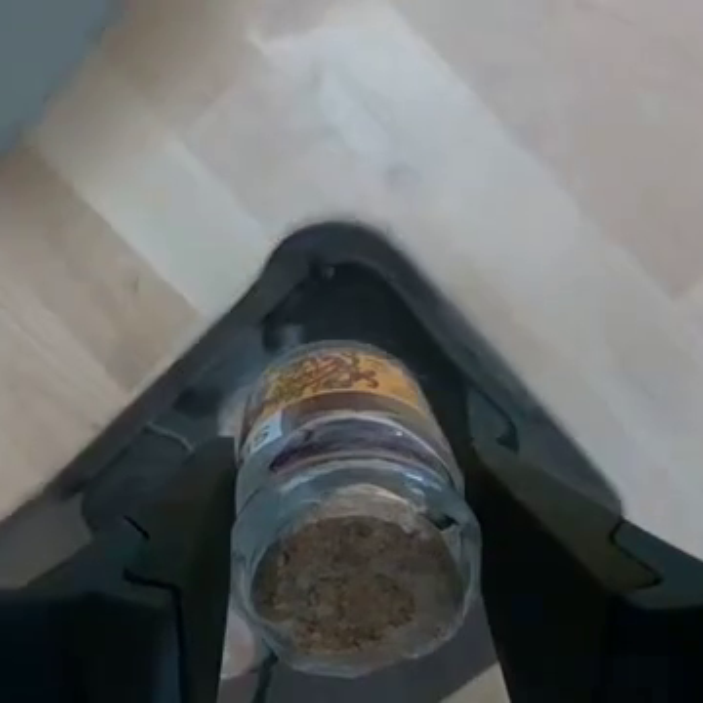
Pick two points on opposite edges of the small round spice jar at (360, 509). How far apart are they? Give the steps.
Real span: about 3.2 cm
Endpoints: (235, 509), (469, 509)
Span in pixels = 469 - 235 = 234 px
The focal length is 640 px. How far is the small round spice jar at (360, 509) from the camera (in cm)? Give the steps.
Distance from the camera = focal length * real span / span in pixels = 640 * 3.2 / 234 = 8.8 cm
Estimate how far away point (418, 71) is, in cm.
24.3
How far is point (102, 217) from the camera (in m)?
0.269
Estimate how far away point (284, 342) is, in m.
0.267
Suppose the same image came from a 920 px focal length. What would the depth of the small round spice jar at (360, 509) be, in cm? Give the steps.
Distance from the camera = focal length * real span / span in pixels = 920 * 3.2 / 234 = 12.6 cm
